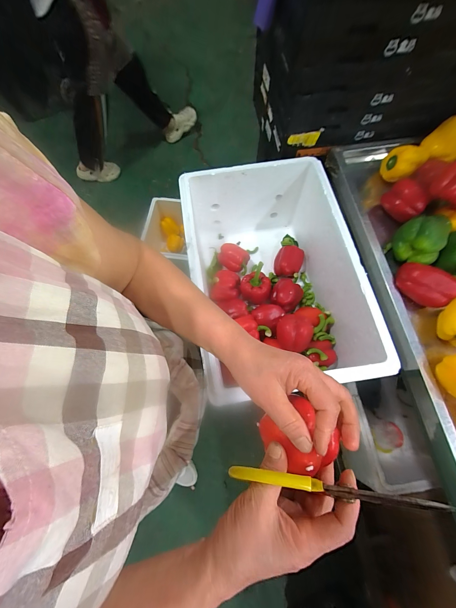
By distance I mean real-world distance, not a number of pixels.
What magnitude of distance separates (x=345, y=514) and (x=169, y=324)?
26.3 cm

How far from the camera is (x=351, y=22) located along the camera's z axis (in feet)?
1.411

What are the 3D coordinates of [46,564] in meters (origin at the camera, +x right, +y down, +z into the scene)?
(-0.087, 0.124, 0.115)

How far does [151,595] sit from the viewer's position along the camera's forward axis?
0.699 feet

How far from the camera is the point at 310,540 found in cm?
20.5

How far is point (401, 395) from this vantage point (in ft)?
2.963

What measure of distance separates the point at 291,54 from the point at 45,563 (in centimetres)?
87.5

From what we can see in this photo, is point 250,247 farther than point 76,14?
No

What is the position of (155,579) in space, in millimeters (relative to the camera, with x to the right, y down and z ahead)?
(-67, 254, 223)

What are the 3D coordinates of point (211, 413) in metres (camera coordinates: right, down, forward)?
(-0.077, 0.507, 1.120)

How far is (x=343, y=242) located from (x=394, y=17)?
0.374m

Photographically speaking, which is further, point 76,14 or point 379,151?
point 76,14

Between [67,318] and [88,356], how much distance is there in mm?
29

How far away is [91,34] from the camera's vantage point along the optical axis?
94.5 centimetres

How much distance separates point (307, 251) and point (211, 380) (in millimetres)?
488

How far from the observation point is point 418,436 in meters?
0.841

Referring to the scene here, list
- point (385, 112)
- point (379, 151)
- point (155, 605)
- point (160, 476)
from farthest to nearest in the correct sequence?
point (379, 151) → point (385, 112) → point (160, 476) → point (155, 605)

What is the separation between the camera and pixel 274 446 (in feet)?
0.788

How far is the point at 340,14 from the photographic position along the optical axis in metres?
0.427

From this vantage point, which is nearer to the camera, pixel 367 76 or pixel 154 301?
pixel 154 301

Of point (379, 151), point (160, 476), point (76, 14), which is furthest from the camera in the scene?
point (76, 14)

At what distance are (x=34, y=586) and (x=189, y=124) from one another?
6.842 ft

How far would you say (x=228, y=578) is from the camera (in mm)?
208
